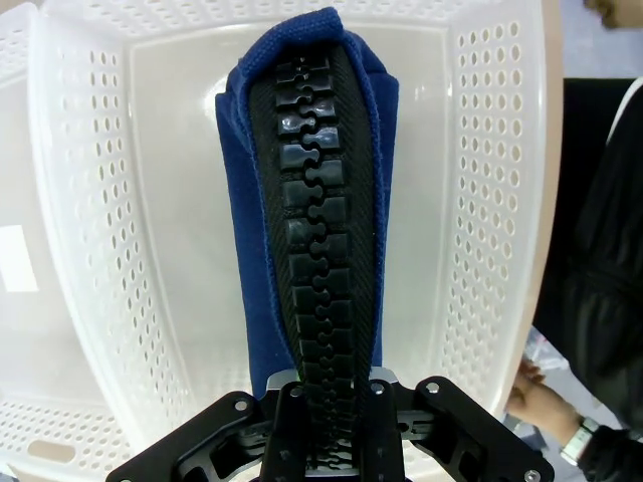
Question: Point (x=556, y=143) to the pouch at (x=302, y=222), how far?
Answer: approximately 22.9 cm

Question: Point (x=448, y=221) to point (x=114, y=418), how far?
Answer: approximately 28.8 cm

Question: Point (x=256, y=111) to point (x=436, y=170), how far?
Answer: approximately 15.9 cm

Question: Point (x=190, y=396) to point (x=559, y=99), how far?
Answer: approximately 34.1 cm

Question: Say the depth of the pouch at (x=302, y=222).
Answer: approximately 7.3 cm

